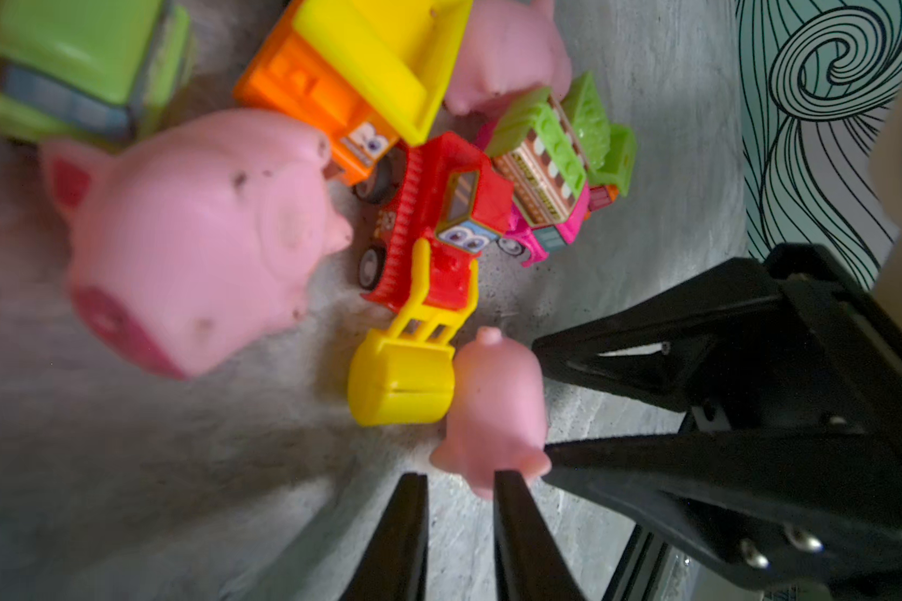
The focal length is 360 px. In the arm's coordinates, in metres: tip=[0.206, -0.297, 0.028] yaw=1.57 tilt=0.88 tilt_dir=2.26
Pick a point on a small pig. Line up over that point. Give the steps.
Small pig: pixel (493, 414)
Going straight down, the gripper lands at: (411, 462)
Error right in the picture ≈ 0.010 m
Error up in the picture ≈ 0.016 m
Picture right, in the arm's axes = (cos(yaw), sin(yaw)) = (cos(1.57), sin(1.57)) = (0.001, 1.000)
Picture up, in the arm's axes = (-sin(yaw), cos(yaw)) = (-1.000, 0.001)
Move = error right × picture right + error up × picture up = 0.010 × (0.001, 1.000) + 0.016 × (-1.000, 0.001) = (-0.016, 0.010) m
Target = tip + move = (0.206, -0.297) + (-0.016, 0.010) = (0.190, -0.287) m
Length of the move = √((-0.016)² + 0.010²) = 0.019 m
Lined up before the move (within 0.02 m)? 0.019 < 0.02, so yes
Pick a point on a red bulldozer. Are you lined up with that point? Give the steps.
Red bulldozer: pixel (436, 229)
Going straight down, the gripper lands at: (411, 462)
Error right in the picture ≈ -0.014 m (as if seen from straight overhead; perspective puts the point's pixel right of the landing spot)
Error up in the picture ≈ 0.061 m
Picture right, in the arm's axes = (cos(yaw), sin(yaw)) = (cos(1.57), sin(1.57)) = (0.001, 1.000)
Picture up, in the arm's axes = (-sin(yaw), cos(yaw)) = (-1.000, 0.001)
Move = error right × picture right + error up × picture up = -0.014 × (0.001, 1.000) + 0.061 × (-1.000, 0.001) = (-0.061, -0.014) m
Target = tip + move = (0.206, -0.297) + (-0.061, -0.014) = (0.145, -0.311) m
Length of the move = √((-0.061)² + (-0.014)²) = 0.063 m
Lined up (within 0.02 m)? 0.063 ≥ 0.02, so no
